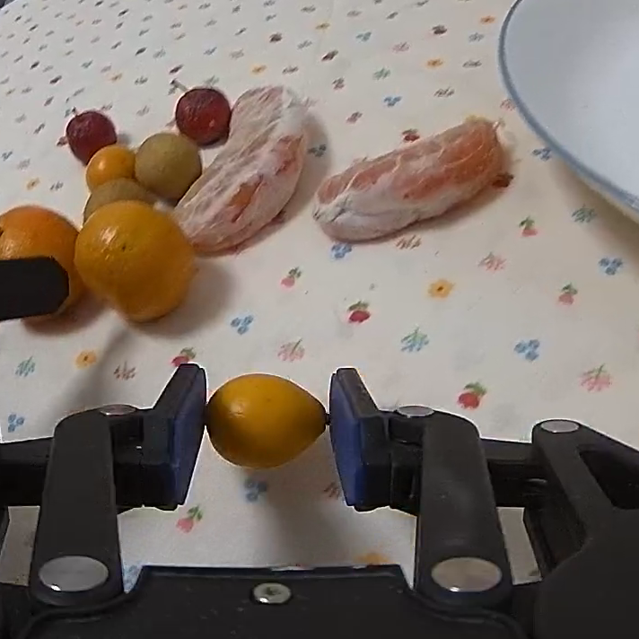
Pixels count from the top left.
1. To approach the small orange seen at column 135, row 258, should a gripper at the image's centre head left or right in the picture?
left
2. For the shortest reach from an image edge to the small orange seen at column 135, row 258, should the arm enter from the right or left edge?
left
